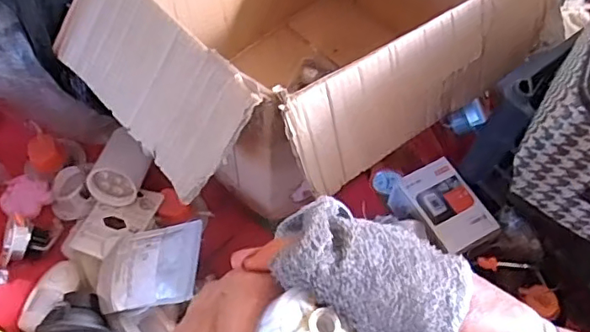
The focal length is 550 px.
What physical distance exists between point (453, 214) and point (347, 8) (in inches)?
20.19

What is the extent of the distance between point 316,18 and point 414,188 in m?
0.443

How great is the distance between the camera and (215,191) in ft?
2.958

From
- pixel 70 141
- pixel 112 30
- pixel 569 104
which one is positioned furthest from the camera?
pixel 70 141

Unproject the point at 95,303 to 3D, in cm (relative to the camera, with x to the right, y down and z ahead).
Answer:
(-26.6, 18.4, 73.9)

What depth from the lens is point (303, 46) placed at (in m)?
1.055

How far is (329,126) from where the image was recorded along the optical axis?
1.994 ft

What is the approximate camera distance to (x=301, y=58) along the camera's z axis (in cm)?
103.0

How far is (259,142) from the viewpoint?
0.650m

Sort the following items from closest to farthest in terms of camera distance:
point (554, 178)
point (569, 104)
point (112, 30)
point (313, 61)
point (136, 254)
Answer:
1. point (569, 104)
2. point (554, 178)
3. point (112, 30)
4. point (136, 254)
5. point (313, 61)

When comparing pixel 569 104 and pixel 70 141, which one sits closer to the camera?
pixel 569 104

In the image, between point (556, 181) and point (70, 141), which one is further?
point (70, 141)

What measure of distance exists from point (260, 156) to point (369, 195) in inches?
11.05

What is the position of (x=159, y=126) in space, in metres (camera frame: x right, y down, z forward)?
(-0.152, -0.044, 0.624)

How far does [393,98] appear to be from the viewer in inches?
25.35

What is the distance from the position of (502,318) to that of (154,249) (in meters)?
0.550

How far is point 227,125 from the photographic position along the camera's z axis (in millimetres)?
572

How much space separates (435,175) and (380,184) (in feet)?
0.306

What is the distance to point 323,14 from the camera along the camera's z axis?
1107mm

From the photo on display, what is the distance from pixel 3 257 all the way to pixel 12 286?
0.174 ft

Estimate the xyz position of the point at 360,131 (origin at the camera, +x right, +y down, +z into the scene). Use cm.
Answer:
(7.6, -4.0, 64.2)

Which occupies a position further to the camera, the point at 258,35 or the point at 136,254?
the point at 258,35

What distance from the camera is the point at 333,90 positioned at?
23.13 inches
